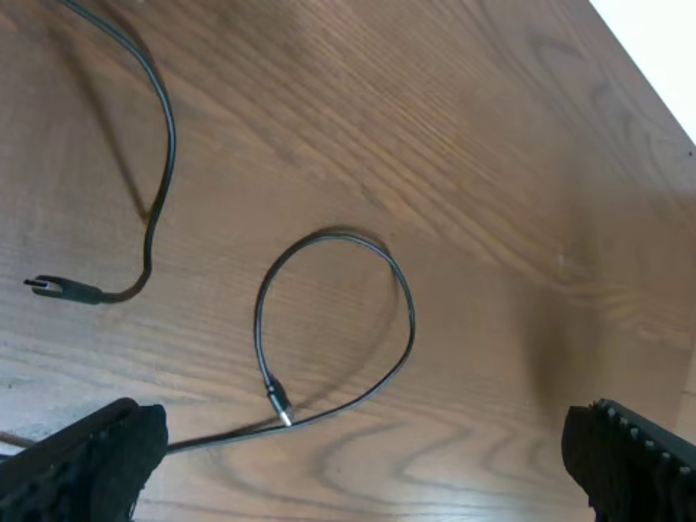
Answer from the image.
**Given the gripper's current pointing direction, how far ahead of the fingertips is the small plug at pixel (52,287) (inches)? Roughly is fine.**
6 in

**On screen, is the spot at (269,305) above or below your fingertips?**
above

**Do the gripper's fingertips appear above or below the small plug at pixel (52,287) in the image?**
below

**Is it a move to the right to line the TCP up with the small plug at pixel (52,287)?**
no

